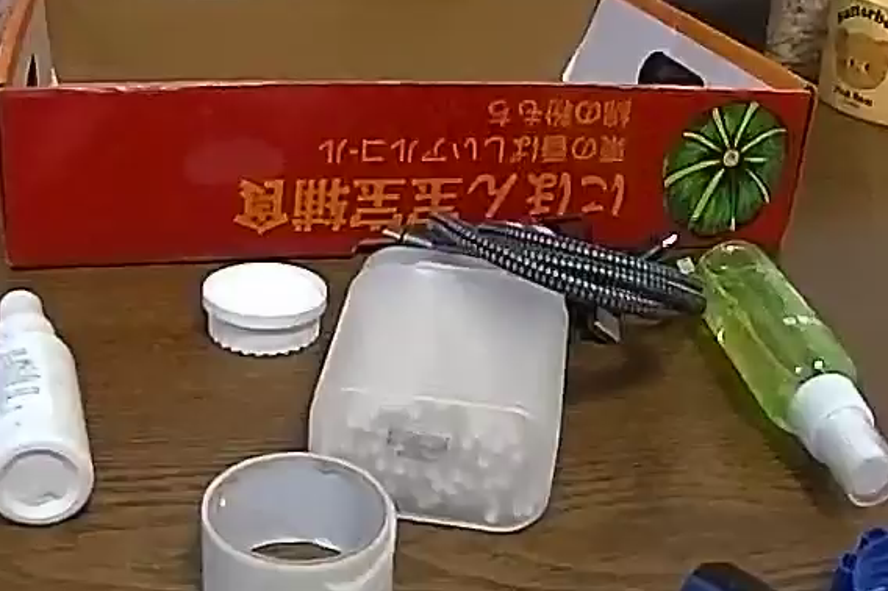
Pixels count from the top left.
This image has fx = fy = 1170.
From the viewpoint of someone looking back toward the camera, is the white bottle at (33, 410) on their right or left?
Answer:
right
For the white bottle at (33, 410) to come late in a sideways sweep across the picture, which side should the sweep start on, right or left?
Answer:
right
